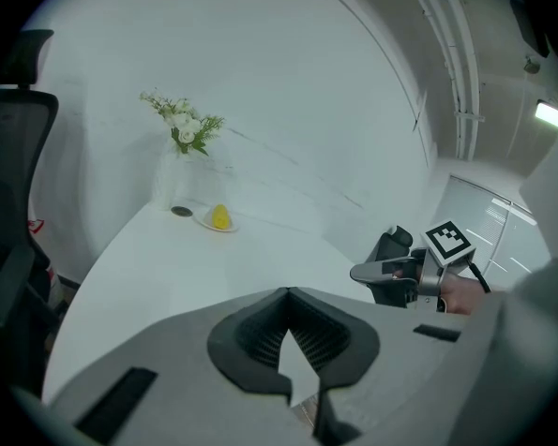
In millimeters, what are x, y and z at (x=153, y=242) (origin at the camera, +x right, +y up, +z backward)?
(-278, -44, -256)

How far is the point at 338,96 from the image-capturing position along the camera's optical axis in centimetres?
55.2

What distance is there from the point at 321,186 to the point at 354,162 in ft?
0.965

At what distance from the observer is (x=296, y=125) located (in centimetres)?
55.9

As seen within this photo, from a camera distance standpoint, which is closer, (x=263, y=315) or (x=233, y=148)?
(x=263, y=315)

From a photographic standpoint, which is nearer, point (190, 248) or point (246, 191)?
point (190, 248)

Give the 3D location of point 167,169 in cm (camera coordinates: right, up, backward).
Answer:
(-31.6, 15.0, -32.8)

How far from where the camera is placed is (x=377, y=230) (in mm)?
1298

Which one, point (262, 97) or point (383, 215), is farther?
point (383, 215)

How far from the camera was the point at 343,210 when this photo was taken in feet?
3.047

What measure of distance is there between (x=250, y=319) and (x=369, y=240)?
5.132ft

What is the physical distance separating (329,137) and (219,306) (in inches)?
32.10

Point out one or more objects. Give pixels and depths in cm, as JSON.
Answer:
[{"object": "plate", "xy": [204, 221], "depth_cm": 44.5}]

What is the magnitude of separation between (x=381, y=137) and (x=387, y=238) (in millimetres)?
1188

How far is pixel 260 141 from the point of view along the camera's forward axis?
0.538m

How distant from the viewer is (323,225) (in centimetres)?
90.4

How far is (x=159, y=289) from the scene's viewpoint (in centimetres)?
18.0

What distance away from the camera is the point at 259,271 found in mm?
350
